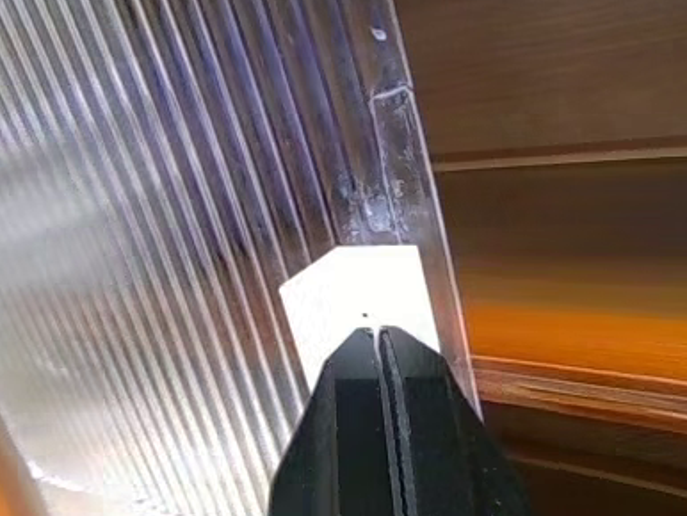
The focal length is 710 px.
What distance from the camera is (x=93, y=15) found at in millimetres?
145

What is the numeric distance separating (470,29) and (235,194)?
0.05 m

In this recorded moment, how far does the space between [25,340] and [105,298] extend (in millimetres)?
51

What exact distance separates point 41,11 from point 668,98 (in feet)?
0.42

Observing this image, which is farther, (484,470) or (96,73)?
(96,73)

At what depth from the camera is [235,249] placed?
0.14m

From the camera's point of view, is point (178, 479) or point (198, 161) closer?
point (198, 161)

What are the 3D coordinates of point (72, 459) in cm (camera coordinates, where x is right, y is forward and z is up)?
(-9.1, 22.6, -6.7)

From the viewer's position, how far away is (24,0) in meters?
0.16

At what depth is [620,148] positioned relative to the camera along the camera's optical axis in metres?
0.12

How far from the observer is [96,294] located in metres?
0.18

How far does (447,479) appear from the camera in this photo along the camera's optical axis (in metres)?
0.07

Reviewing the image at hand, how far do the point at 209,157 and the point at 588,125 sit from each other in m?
0.07

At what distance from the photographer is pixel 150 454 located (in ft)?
0.64

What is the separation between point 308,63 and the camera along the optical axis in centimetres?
11.3

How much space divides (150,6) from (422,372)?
8.8cm

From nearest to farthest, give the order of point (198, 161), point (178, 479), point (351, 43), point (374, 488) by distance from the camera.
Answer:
point (374, 488)
point (351, 43)
point (198, 161)
point (178, 479)

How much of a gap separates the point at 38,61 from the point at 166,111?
44 mm

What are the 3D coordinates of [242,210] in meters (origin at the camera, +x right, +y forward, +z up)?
(-0.019, 0.136, 0.009)

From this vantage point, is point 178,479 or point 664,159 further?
point 178,479

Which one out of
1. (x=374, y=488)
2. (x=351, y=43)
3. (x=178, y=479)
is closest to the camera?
(x=374, y=488)

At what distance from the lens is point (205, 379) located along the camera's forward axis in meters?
0.17

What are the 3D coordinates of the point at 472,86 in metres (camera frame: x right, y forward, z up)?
(0.022, 0.124, 0.030)
